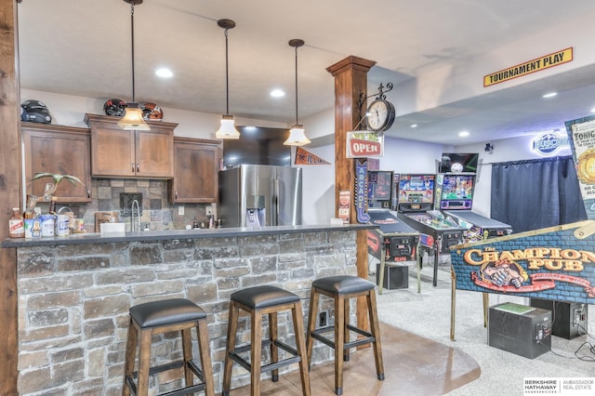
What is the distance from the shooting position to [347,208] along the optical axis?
3.17 meters

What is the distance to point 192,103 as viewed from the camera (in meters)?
4.99

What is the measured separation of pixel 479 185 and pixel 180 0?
6896 millimetres

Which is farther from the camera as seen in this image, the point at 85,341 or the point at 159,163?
the point at 159,163

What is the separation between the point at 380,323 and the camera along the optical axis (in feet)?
12.4

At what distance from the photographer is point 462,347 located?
3152 millimetres

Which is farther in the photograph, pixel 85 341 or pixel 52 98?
pixel 52 98

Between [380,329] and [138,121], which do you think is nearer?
[138,121]

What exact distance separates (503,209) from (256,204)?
5.05 meters

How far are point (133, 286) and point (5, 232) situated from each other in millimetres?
707

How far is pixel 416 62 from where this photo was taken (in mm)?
3549

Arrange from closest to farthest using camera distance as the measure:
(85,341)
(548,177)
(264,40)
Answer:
(85,341)
(264,40)
(548,177)

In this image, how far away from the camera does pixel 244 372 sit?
2500mm

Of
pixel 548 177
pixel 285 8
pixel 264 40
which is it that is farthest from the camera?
pixel 548 177

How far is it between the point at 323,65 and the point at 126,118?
1.96 metres

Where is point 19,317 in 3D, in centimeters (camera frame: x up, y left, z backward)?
(-62, 145, -184)

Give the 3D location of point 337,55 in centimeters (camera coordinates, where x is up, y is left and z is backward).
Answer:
(137, -39, -340)

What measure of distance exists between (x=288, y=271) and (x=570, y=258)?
1998 millimetres

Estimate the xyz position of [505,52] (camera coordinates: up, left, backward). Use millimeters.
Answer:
(1320, -1885, -3203)

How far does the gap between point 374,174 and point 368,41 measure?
113 inches

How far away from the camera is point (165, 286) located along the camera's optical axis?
7.34ft

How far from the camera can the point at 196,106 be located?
513 cm

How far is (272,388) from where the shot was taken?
246 cm
